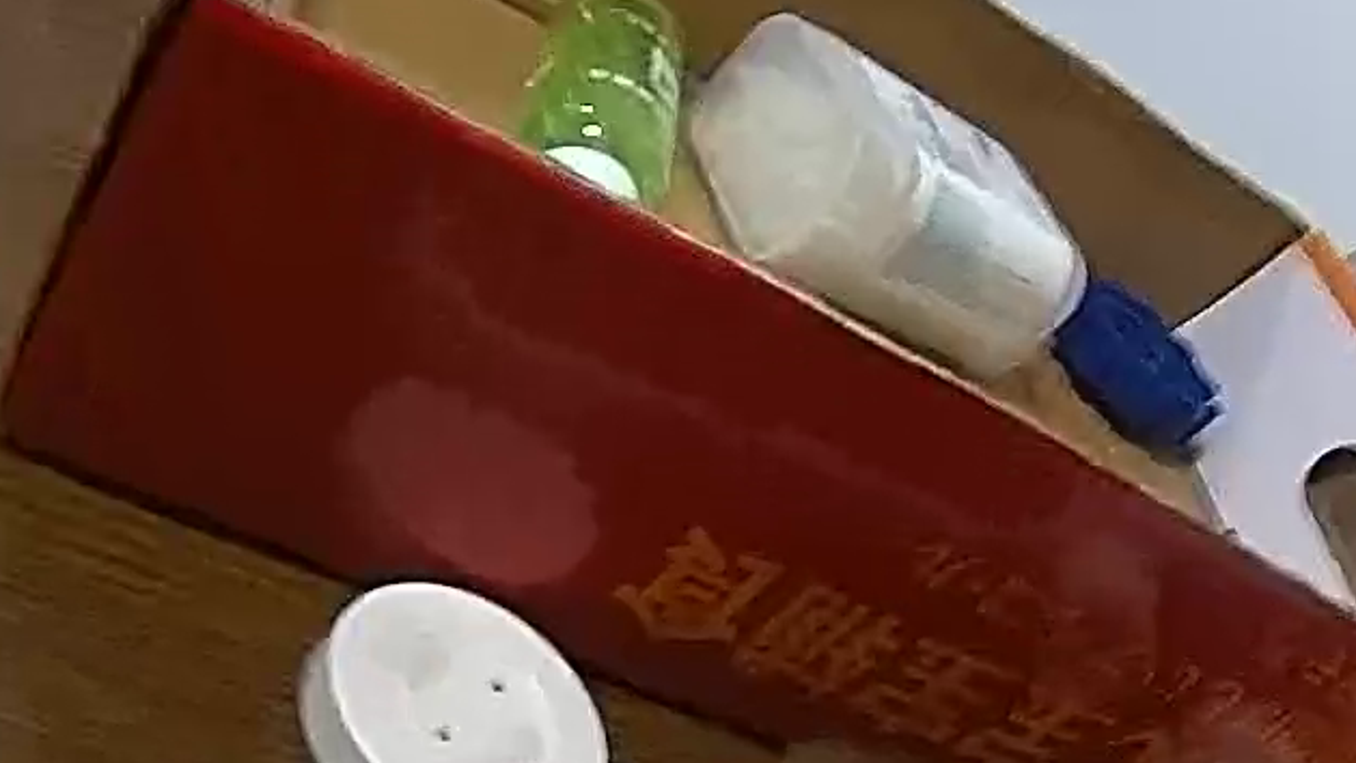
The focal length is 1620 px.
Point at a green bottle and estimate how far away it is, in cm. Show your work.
Position in the image: (609, 85)
Opposite edges: (535, 70), (681, 110)
Size in the image = sqrt((681 - 535)**2 + (110 - 70)**2) = 151 px
Physical size ~ 3.0 cm
Distance from the camera = focal length * physical size / size in the image = 1620 * 3.0 / 151 = 32.2 cm
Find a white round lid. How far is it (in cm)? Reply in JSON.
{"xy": [455, 703], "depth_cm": 20.2}
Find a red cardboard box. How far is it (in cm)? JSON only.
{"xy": [740, 464], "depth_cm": 20.5}
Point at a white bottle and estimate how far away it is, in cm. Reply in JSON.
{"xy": [872, 186], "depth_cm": 34.2}
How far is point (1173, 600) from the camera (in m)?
0.226
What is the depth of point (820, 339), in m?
0.190
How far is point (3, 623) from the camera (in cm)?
18.3
